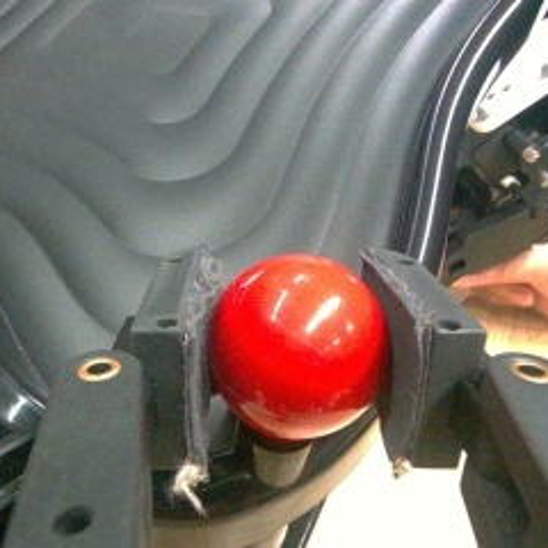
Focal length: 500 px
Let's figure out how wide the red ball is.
It measures about 29 mm.

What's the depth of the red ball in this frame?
77 mm, roughly.

